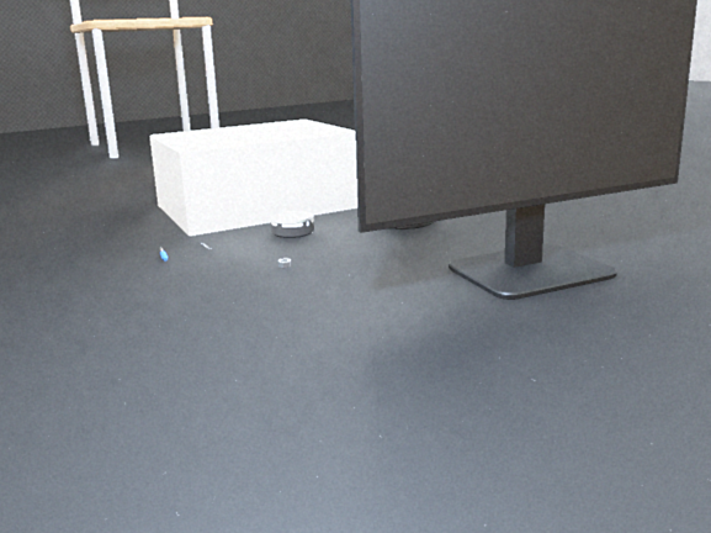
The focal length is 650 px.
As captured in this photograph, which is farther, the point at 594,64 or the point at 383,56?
the point at 594,64

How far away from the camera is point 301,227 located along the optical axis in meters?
1.27

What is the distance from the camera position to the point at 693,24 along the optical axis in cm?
103.9

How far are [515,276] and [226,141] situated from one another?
869 millimetres

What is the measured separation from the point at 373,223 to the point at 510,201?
0.752ft

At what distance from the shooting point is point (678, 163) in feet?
3.66

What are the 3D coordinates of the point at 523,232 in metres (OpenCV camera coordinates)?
(0.264, -0.054, 1.039)

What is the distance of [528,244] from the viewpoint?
1050 mm

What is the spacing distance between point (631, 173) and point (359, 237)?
491mm

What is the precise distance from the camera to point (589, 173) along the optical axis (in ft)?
3.42

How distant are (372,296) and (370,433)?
350mm

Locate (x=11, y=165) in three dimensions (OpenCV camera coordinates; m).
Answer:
(-1.171, -0.342, 2.164)

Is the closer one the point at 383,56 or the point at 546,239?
the point at 383,56

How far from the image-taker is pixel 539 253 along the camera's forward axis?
1064 millimetres

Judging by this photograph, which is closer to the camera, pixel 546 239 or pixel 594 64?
pixel 594 64

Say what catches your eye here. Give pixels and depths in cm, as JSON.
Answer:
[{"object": "monitor", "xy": [516, 91], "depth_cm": 94.5}, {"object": "can", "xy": [292, 223], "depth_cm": 126.1}]

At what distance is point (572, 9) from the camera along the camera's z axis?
3.086 feet

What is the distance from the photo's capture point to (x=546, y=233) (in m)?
1.25
